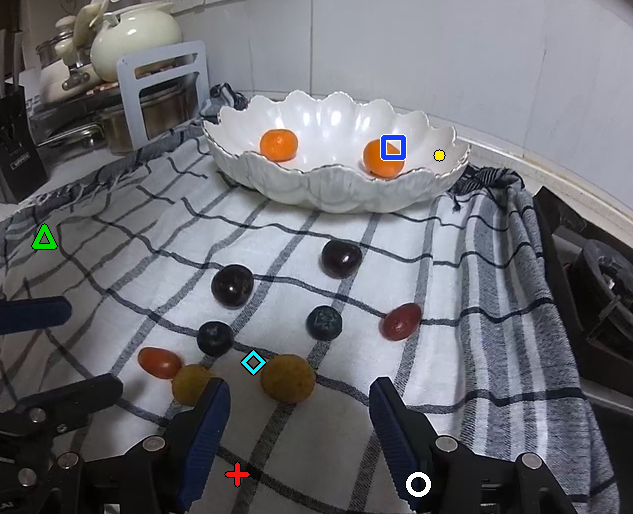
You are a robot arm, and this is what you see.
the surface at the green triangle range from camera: 10.2 in
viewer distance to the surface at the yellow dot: 13.4 in
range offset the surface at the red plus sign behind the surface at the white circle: 2.4 in
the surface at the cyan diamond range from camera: 6.6 in
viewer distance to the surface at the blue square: 12.6 in
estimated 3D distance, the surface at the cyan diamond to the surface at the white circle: 5.0 in
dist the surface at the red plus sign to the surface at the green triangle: 13.5 in
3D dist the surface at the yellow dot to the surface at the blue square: 2.6 in
